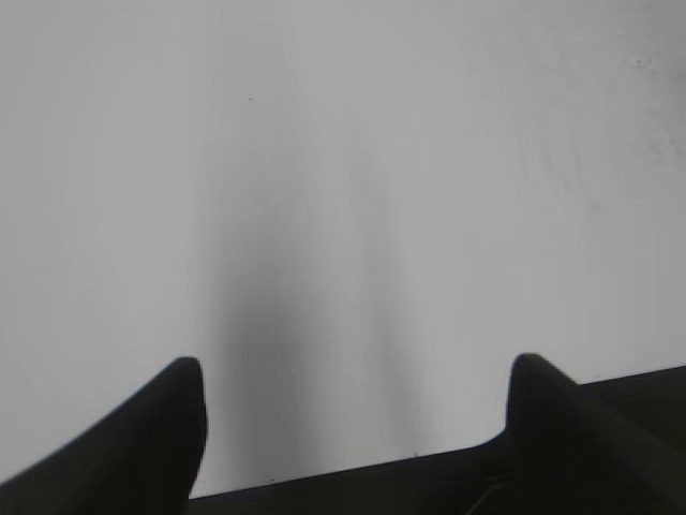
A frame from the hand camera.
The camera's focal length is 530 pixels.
How far away from the viewer does point (533, 423) sit? Report lengths in cm.
=> 10.4
Tell me how far it is between point (537, 436) and point (553, 491). Report lengths in cm.
=> 1.0
Tell me the distance from the camera to point (200, 246). Report lengths in cm.
=> 39.2
Depth to point (16, 25), please. Report lengths in cm.
=> 48.5
Measure point (533, 423) to point (16, 25), straight line. Report lengths in cm.
=> 55.8
Please tell me whether point (670, 161) or point (553, 491) is farther from the camera.
=> point (670, 161)
Tell me the distance from the camera to point (537, 436). Report lengths in cm.
=> 10.2
is point (262, 282) closer than 70 cm to the camera
=> Yes
